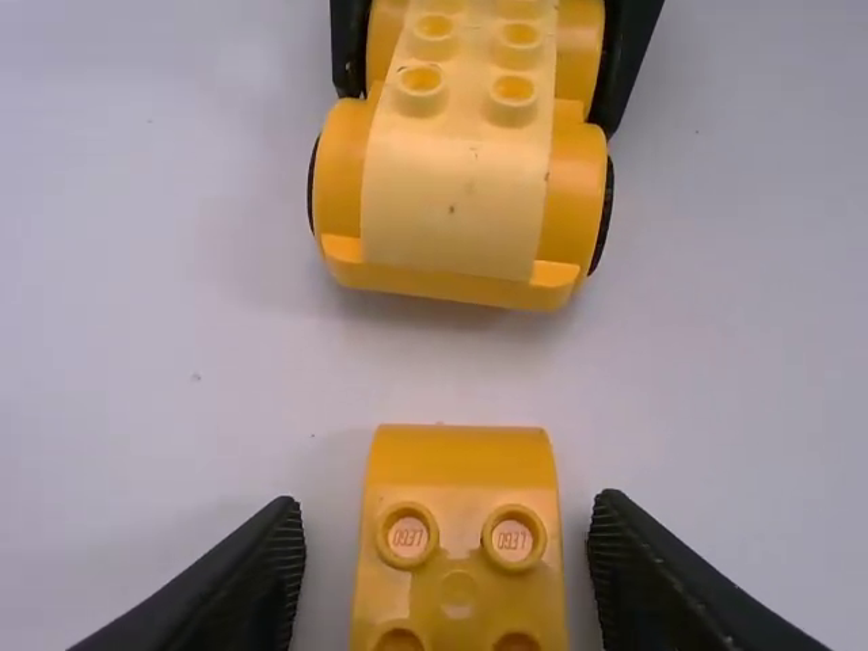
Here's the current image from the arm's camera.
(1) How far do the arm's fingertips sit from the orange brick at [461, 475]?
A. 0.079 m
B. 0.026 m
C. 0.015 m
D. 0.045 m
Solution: C
